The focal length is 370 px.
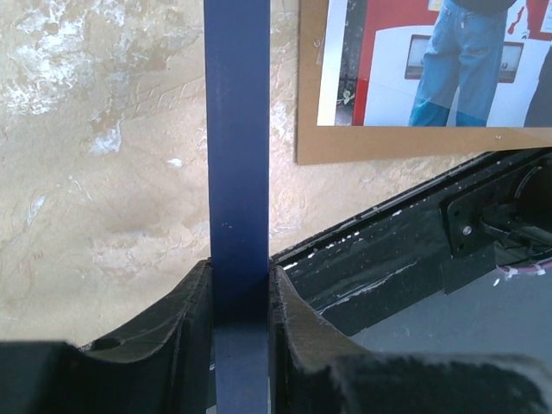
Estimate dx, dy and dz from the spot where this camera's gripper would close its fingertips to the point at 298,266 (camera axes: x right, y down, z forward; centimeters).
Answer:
(3.4, 2.9, 18.8)

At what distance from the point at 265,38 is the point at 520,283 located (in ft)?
1.500

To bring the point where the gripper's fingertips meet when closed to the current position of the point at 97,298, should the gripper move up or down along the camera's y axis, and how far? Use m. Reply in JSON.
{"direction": "down", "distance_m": 0.047}

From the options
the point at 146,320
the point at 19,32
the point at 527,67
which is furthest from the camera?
the point at 527,67

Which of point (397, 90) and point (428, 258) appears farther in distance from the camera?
point (428, 258)

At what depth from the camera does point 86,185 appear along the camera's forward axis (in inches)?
9.99

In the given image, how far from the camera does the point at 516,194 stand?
1.189 ft

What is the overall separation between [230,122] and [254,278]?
53mm

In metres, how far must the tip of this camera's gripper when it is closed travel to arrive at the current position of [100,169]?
0.160

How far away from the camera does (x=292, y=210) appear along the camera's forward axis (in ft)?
1.017

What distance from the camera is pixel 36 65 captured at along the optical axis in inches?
8.68

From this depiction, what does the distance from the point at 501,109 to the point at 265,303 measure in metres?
0.309

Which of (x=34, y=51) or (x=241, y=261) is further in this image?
(x=34, y=51)

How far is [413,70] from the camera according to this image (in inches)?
11.53

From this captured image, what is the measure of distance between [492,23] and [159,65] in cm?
26.2

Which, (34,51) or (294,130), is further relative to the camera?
(294,130)

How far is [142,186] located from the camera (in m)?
0.266

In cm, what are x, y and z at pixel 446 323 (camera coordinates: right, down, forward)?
(19.0, 13.0, 41.9)

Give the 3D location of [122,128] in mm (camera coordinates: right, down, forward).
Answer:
(-104, -54, 248)

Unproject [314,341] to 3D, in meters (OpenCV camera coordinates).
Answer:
(0.008, 0.027, 0.076)

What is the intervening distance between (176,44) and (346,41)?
0.120 meters

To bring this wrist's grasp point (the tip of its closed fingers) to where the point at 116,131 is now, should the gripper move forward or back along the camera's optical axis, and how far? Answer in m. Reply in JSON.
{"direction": "forward", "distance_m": 0.099}

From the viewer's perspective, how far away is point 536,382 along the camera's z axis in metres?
0.032

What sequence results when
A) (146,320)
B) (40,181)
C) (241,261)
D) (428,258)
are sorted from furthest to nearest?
(428,258) → (40,181) → (241,261) → (146,320)

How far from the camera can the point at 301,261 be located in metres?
0.335

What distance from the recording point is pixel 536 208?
34.4 centimetres

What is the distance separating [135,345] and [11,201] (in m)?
0.233
